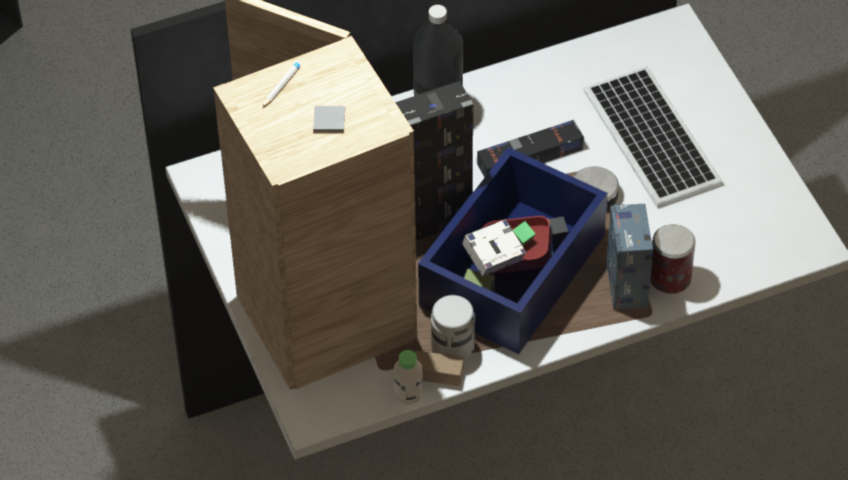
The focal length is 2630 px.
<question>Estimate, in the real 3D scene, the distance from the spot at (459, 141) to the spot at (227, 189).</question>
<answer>Somewhere around 42 centimetres.</answer>
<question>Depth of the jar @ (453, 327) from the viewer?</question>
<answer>439 centimetres or so.</answer>
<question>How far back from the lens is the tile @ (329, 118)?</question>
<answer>About 408 centimetres.</answer>
